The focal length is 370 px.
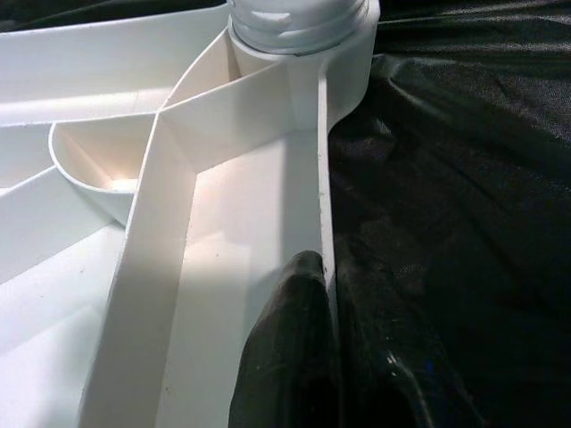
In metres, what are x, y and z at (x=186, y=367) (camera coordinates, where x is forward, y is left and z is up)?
(0.120, 0.034, -0.051)

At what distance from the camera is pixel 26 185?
0.147 metres

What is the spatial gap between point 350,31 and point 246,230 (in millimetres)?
89

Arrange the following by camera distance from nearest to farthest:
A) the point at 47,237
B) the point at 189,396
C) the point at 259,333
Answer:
the point at 259,333 < the point at 189,396 < the point at 47,237

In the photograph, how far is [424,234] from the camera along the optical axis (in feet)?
0.445

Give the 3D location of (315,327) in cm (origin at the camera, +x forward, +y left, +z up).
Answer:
(6.4, -0.5, -2.0)

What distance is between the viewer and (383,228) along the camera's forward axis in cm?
14.0

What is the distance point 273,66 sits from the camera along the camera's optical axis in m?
0.151

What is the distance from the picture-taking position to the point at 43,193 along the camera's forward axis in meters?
0.151

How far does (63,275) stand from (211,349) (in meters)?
0.087

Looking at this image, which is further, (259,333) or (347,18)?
(347,18)

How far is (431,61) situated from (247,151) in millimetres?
102

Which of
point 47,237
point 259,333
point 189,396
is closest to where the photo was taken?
point 259,333

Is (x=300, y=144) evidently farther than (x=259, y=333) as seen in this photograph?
Yes

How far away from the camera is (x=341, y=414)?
0.212 feet

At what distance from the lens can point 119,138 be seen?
0.538ft

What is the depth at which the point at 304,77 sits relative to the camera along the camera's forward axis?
5.99 inches

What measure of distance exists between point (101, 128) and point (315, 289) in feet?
0.449

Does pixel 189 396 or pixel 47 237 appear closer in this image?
pixel 189 396

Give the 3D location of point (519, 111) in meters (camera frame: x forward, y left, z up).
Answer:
(0.163, -0.105, 0.047)

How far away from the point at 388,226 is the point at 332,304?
0.071 meters

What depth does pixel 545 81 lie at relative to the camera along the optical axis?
0.553 ft

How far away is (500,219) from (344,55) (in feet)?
0.286
